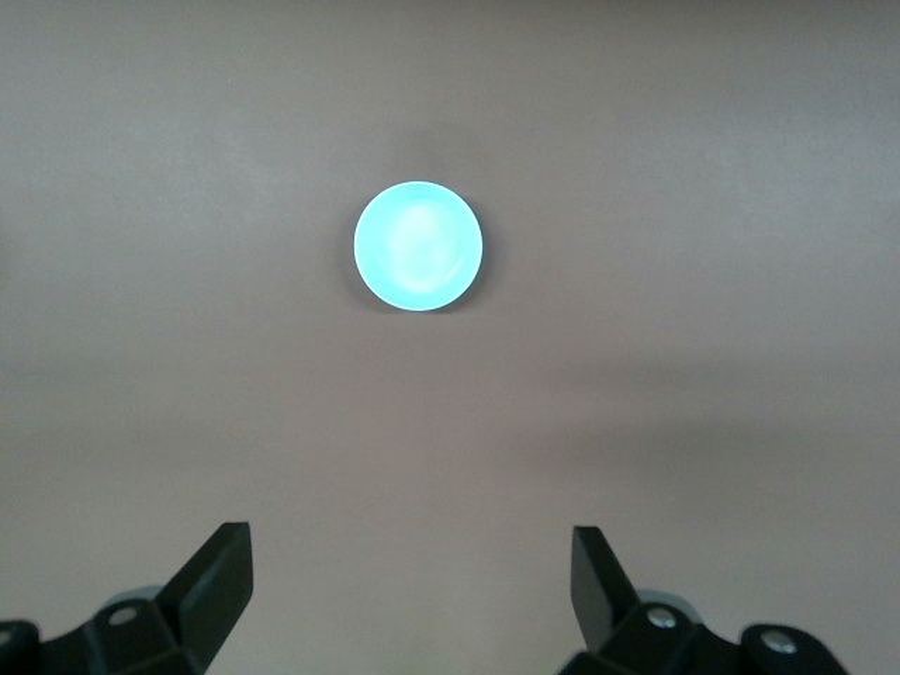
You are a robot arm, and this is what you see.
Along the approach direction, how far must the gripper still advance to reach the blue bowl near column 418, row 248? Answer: 39.7 centimetres or so.
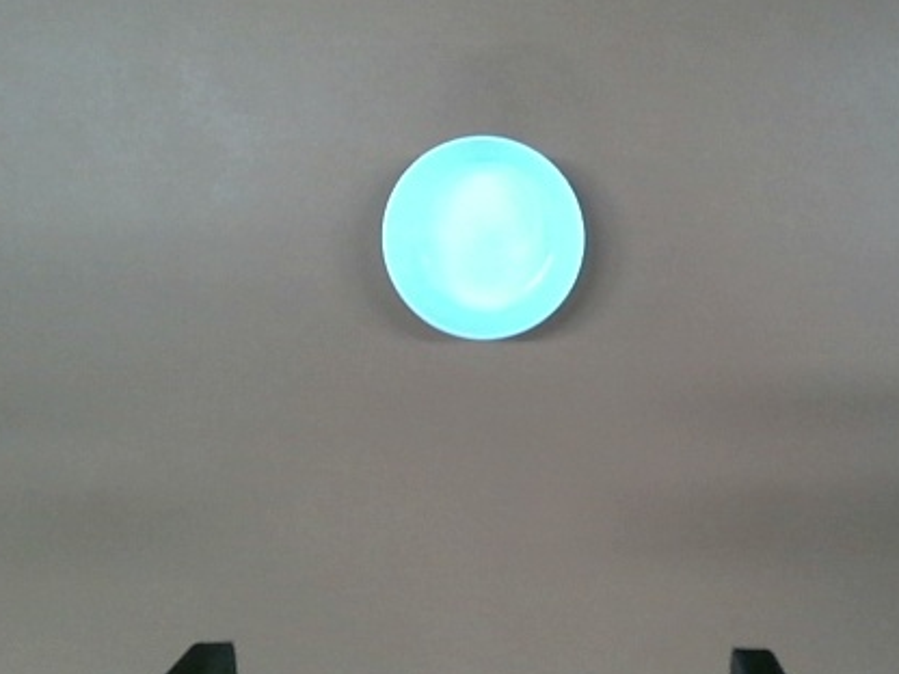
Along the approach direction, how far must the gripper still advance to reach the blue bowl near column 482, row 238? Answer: 38.1 centimetres or so.
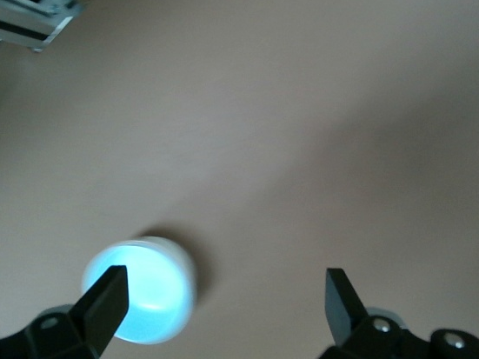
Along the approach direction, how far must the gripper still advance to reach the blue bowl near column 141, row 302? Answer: 23.4 centimetres or so.
